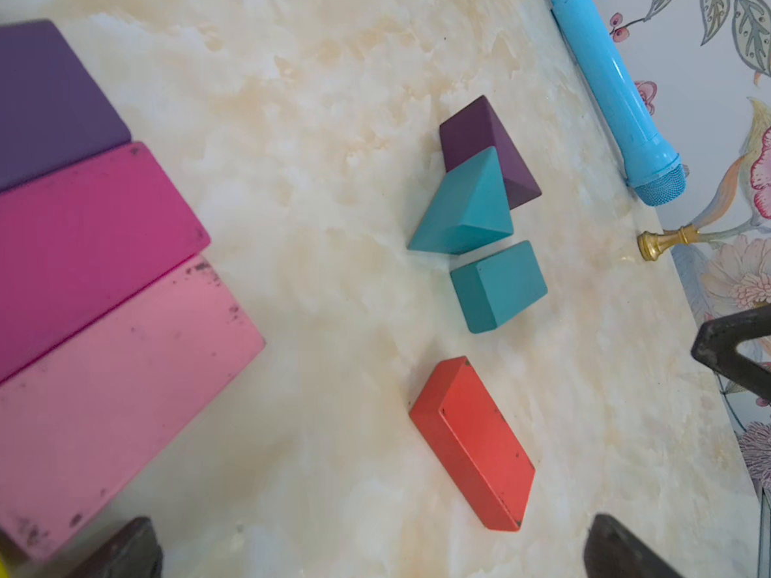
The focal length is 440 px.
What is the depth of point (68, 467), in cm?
8.2
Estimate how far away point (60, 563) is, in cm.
8.9
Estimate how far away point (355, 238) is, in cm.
16.9
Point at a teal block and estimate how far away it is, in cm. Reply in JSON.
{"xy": [500, 283], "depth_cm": 20.6}
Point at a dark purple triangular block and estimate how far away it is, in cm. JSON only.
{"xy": [474, 131], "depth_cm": 21.3}
